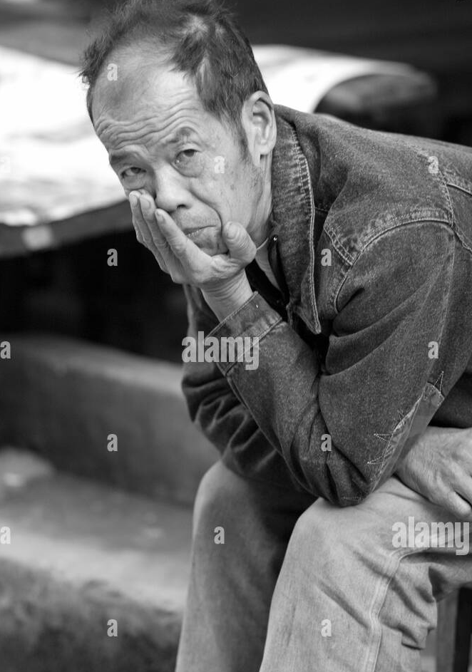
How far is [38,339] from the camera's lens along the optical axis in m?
4.37

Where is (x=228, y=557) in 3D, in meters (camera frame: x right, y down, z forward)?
(-0.01, 0.40, 2.45)

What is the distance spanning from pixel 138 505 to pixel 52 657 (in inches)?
23.3

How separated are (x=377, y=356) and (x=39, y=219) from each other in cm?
181

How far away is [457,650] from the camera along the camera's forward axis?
8.65 feet

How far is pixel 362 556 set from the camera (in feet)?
6.65

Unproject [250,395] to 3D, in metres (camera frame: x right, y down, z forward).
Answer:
(0.02, 0.09, 2.09)

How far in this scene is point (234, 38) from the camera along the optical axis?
83.0 inches

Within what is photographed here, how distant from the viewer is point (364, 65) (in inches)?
162

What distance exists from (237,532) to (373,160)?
0.74 m

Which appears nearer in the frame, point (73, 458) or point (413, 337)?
point (413, 337)

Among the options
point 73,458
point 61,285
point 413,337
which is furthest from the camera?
point 61,285

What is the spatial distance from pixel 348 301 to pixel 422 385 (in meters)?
0.17

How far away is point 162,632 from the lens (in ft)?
10.7

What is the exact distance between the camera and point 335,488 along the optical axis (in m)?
2.04

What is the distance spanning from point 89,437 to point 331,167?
216 cm

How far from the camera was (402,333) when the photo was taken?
78.0 inches

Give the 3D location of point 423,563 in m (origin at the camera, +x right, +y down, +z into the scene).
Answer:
(0.29, 0.35, 2.08)

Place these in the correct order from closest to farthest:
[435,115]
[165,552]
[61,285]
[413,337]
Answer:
[413,337] < [165,552] < [61,285] < [435,115]

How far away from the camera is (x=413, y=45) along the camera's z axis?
598 cm

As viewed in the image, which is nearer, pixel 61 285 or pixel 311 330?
pixel 311 330

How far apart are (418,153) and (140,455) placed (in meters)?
2.03
